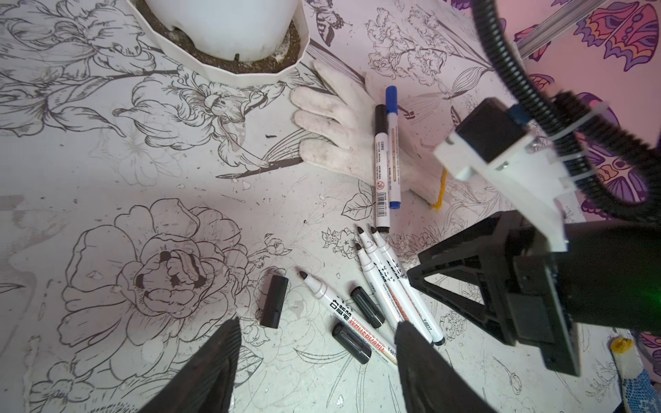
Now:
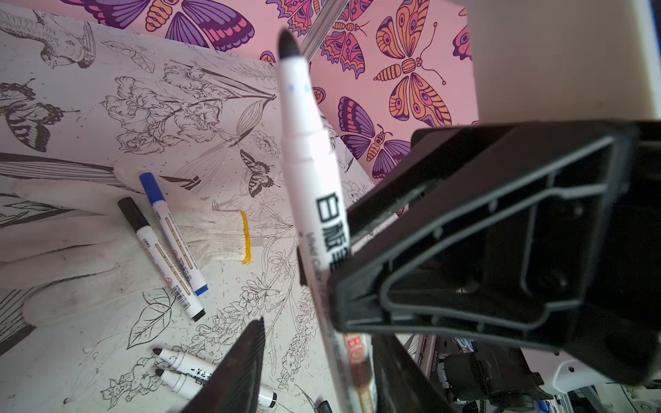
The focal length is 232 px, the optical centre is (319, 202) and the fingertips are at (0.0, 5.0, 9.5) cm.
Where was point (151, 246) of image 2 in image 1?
[383, 151]
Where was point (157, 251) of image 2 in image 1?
[385, 156]
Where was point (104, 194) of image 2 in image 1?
[355, 91]
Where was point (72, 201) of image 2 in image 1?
[339, 86]
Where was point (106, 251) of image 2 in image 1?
[349, 134]
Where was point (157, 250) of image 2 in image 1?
[385, 155]
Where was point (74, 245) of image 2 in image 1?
[334, 119]
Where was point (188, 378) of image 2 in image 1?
[375, 268]
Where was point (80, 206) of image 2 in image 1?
[341, 93]
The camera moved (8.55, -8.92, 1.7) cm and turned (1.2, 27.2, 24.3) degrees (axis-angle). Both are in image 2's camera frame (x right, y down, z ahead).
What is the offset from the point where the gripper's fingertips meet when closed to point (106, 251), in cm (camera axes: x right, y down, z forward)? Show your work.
Match in image 1: (349, 134)
Lens distortion: small
With the camera's turn undone = (349, 134) rotated by (-1.2, -27.2, -24.3) degrees = (206, 152)
Disparity in x = 206 - 106 = 100 px
Pixels from centre = 206 - 319 = -113 px
Depth = (focal length * move right - pixels from centre * move ahead) / disparity = (232 * 8.55 - (-113) * 1.7) / 100 = (1983.6 - (-192.1)) / 100 = 2175.7 / 100 = 21.8 cm
Right of the camera: about -20.0 cm
Down from the camera: about 4.3 cm
From the fingertips = (right, down, depth) - fingertips = (-20.0, 4.3, 21.8) - (0.0, 5.0, 9.5) = (-20.0, -0.7, 12.3) cm
Between the fingers? no
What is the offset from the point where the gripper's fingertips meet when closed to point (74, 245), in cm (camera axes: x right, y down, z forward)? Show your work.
Match in image 1: (334, 119)
Lens distortion: small
With the camera's turn undone = (334, 119) rotated by (-1.2, -27.2, -24.3) degrees = (181, 141)
Disparity in x = 181 - 74 = 107 px
Pixels from centre = 181 - 319 = -138 px
Depth = (focal length * move right - pixels from centre * move ahead) / disparity = (232 * 8.55 - (-138) * 1.7) / 107 = (1983.6 - (-234.6)) / 107 = 2218.2 / 107 = 20.7 cm
Right of the camera = (x - centre x) * depth / focal length = (74 - 319) * 20.7 / 232 = -21.9 cm
Down from the camera = (y - centre y) * depth / focal length = (245 - 202) * 20.7 / 232 = 3.8 cm
From the fingertips = (right, down, depth) - fingertips = (-21.9, 3.8, 20.7) - (0.0, 5.0, 9.5) = (-21.9, -1.2, 11.2) cm
Between the fingers? no
